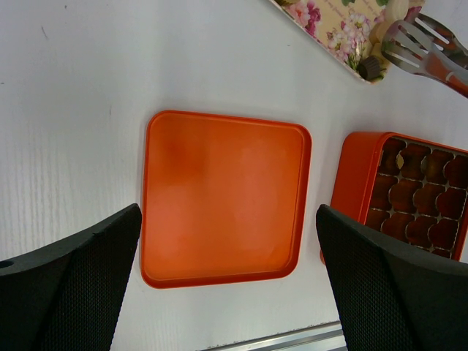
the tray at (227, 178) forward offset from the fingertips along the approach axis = 11.9cm
